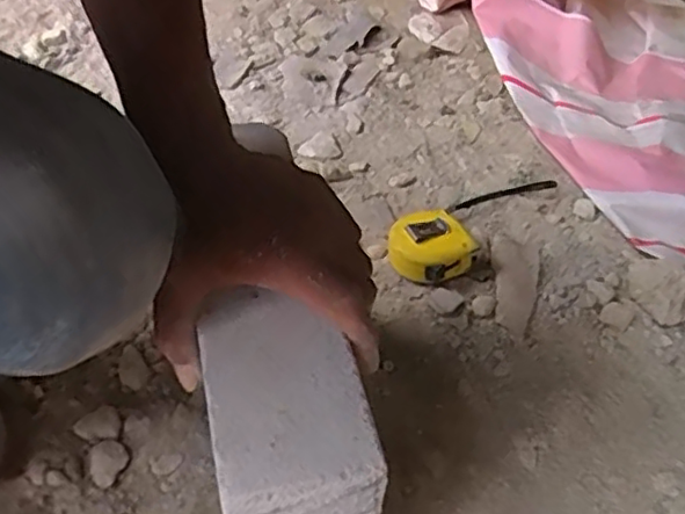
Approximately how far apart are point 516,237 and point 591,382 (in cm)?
17.9

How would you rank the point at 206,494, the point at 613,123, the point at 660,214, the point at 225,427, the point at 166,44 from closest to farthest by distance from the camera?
the point at 225,427
the point at 166,44
the point at 206,494
the point at 660,214
the point at 613,123

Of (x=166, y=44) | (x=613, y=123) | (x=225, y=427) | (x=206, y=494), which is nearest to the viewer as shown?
(x=225, y=427)

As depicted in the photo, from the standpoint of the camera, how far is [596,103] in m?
0.853

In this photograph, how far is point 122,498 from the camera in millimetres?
519

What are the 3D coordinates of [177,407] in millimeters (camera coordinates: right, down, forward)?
(-128, 120, 572)

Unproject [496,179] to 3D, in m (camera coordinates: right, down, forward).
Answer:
(0.172, -0.086, 0.767)

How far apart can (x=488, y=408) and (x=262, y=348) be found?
264 millimetres

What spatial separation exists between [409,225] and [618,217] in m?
0.225

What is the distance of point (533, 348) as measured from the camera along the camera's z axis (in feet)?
2.009

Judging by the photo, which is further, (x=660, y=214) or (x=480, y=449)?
(x=660, y=214)

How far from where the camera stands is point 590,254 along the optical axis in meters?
0.687

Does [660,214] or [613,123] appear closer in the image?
[660,214]

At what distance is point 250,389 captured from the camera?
351mm

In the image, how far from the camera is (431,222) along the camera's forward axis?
26.10 inches

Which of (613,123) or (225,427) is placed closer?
(225,427)

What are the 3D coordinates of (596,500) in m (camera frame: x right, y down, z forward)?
(0.194, 0.186, 0.511)

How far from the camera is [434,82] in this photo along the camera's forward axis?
94.2 cm

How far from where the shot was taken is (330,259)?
15.00 inches

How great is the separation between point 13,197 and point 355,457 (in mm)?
178

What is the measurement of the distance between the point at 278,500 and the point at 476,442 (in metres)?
0.265

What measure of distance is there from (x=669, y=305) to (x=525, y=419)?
0.594 ft

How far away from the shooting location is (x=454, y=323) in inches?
24.52
